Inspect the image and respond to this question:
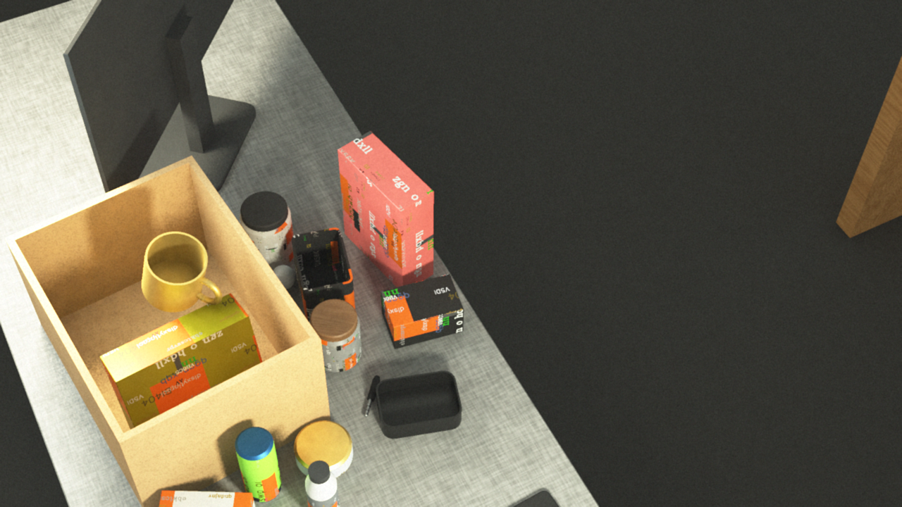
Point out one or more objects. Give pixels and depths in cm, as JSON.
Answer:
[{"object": "ball", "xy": [285, 275], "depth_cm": 209.2}, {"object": "can", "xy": [258, 463], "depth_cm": 179.6}]

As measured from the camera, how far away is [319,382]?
73.96 inches

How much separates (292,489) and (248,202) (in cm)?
46.9

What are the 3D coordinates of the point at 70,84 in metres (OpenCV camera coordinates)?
(-0.696, -0.310, 2.394)

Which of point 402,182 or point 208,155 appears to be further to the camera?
point 208,155

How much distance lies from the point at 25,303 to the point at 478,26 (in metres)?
2.030

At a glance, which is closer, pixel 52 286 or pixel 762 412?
pixel 52 286

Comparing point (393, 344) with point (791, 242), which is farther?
point (791, 242)

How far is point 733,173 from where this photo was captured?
11.455 ft

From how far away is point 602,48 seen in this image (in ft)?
12.379

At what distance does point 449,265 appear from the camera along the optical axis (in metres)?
3.293

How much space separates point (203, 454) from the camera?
72.27 inches

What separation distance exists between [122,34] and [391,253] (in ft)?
1.724

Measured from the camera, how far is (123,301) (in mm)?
2098

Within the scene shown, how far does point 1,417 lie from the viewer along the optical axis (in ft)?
9.879

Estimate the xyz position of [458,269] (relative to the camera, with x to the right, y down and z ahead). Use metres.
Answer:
(0.019, 0.040, 3.286)

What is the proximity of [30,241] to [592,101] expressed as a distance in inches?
80.40

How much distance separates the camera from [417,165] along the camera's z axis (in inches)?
137.53
